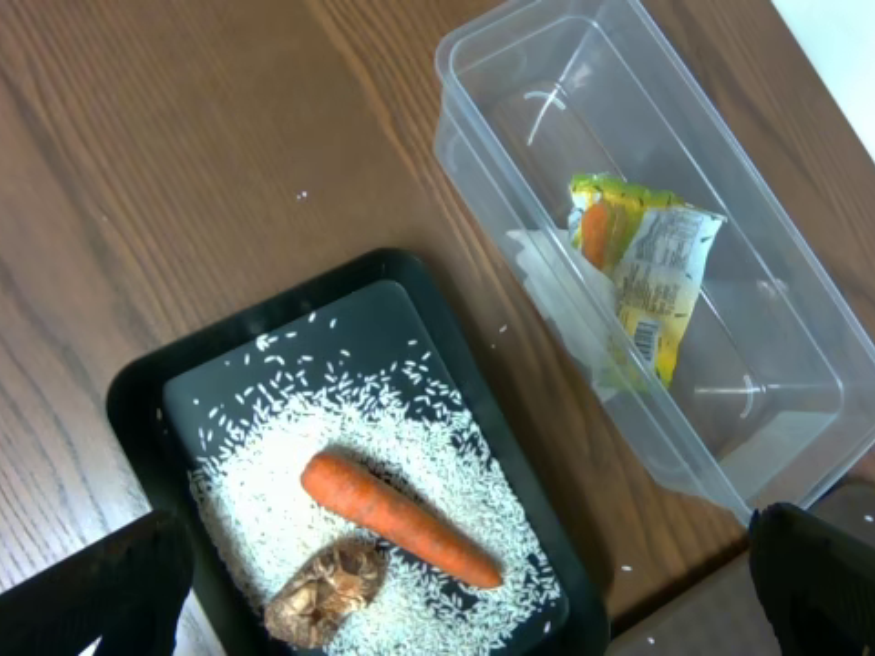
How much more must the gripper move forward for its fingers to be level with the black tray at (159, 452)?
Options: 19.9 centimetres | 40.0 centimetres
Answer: 19.9 centimetres
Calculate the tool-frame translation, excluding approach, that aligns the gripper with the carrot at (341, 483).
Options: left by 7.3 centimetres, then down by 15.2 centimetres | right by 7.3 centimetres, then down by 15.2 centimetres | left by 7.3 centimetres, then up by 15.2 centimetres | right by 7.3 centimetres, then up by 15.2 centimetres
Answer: left by 7.3 centimetres, then down by 15.2 centimetres
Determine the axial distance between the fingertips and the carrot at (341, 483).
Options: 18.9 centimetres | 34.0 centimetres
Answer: 18.9 centimetres
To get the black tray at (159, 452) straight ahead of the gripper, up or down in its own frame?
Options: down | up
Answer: down
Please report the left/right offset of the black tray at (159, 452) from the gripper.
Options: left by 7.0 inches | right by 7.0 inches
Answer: left by 7.0 inches
